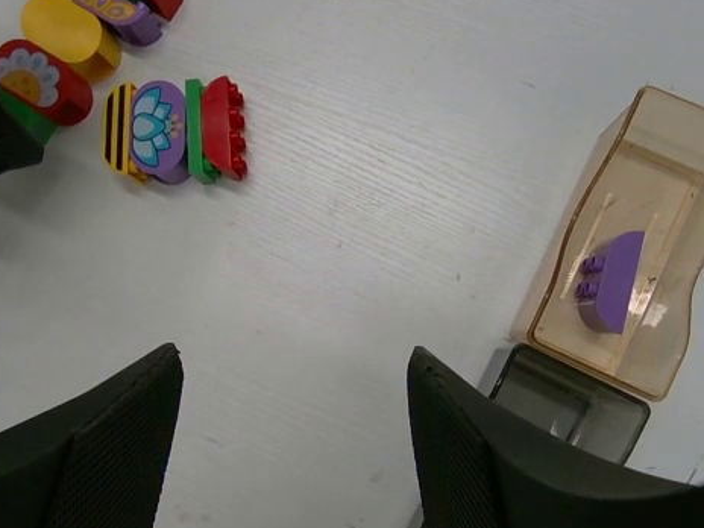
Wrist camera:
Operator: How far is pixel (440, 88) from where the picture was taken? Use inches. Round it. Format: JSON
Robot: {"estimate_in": 16}
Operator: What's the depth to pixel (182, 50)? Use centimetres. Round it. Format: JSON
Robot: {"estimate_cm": 43}
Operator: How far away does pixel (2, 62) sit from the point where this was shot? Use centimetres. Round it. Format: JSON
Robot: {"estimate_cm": 40}
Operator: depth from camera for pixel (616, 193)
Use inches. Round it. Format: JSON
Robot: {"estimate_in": 16}
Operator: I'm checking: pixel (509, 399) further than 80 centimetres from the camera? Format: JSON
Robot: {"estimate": false}
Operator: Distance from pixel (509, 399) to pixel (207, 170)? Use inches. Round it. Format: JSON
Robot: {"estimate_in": 10}
